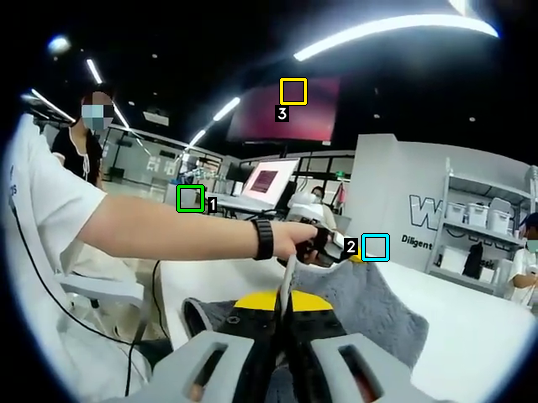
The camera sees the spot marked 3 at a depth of 0.7 m.
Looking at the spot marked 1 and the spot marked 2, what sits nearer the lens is the spot marked 2.
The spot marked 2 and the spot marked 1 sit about 3.5 m from each other.
